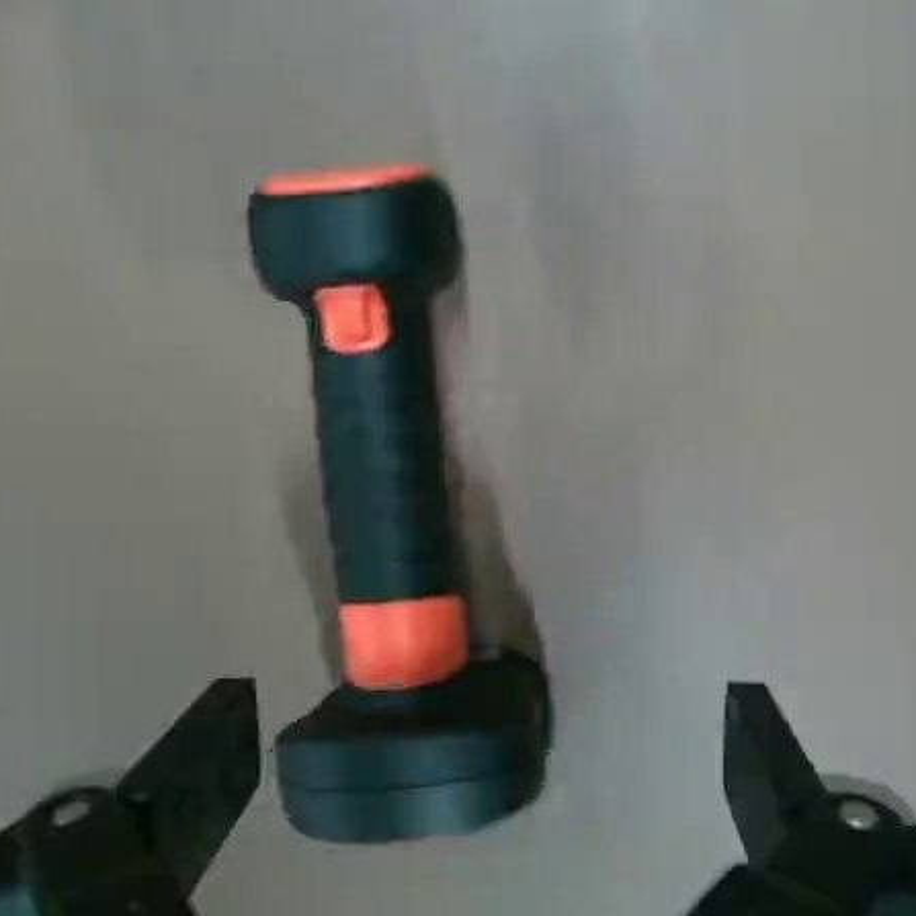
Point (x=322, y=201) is 4 centimeters above the table.
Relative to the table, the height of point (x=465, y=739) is 7 centimeters.
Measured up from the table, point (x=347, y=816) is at 7 centimeters.
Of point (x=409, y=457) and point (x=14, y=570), point (x=14, y=570) is lower.
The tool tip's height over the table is 11 centimeters.
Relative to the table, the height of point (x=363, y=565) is 4 centimeters.
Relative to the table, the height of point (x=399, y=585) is 4 centimeters.
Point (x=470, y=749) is 7 centimeters above the table.
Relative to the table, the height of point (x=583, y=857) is 0 centimeters.
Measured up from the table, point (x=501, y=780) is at 6 centimeters.
